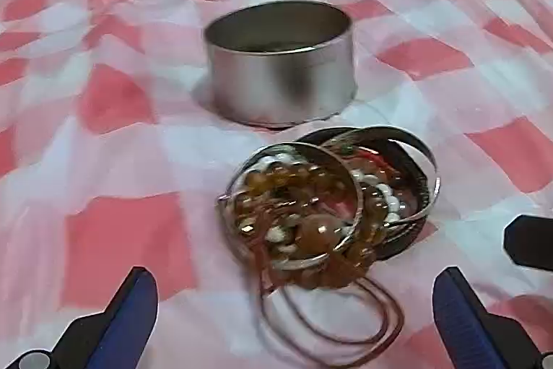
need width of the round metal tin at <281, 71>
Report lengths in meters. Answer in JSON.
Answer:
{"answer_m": 0.090}
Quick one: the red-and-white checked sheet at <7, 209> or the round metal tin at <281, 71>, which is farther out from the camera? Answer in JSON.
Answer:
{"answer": "round metal tin"}
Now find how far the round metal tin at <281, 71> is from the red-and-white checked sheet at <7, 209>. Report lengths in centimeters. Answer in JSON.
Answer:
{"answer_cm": 16.5}
